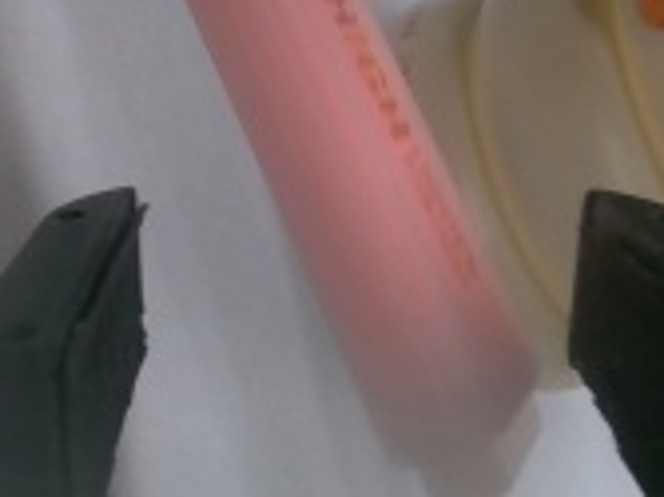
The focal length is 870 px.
Length of the straight line joining the spot at column 272, row 53 and the spot at column 622, row 308? Give it in inches.
=> Close to 1.8 in.
Which is farther from the spot the photo was taken from, the spot at column 622, row 308 or the spot at column 618, row 17?
=> It would be the spot at column 618, row 17.
Along the viewing direction, how far away is the spot at column 483, row 351? Give it in inches.
=> Roughly 3.9 in from the viewpoint.
what is distance between the spot at column 602, row 220 and the spot at column 97, row 212
Give it in inches.
=> I'd say 2.2 in.
Compute the depth of the spot at column 602, row 220 in camera coordinates. Give it in inches.
=> About 3.9 in from the camera.
Estimate the distance from the camera to the spot at column 308, row 121. Give it in inches.
=> About 3.7 in.
